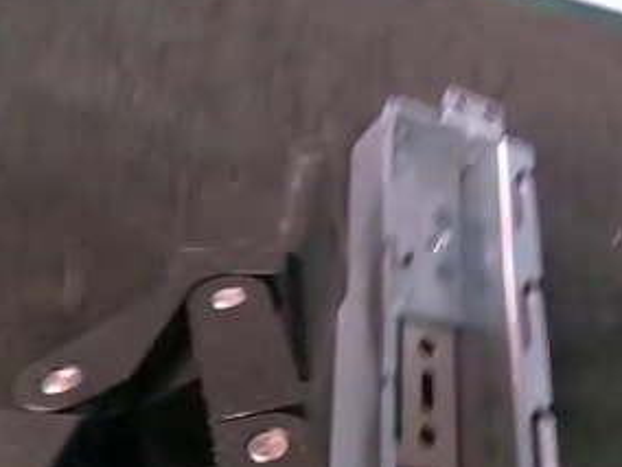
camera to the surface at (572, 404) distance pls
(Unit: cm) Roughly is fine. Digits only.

21

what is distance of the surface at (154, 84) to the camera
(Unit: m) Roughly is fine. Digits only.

0.20

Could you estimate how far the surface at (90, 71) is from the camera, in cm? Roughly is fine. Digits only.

19

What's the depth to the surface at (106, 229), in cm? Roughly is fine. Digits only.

18

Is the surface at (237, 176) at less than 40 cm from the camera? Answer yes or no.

yes

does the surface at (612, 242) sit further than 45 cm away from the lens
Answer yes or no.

no

